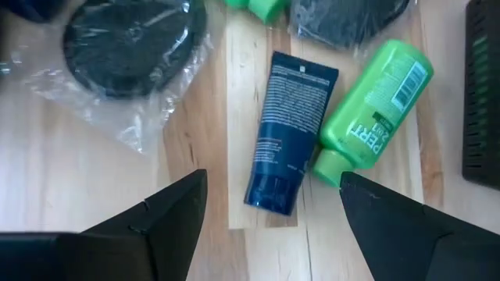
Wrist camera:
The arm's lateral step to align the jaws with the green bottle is 0.061 meters to the right.
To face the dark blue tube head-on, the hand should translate 0.009 meters to the right and 0.008 meters up.
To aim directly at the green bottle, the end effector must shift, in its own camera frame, up.
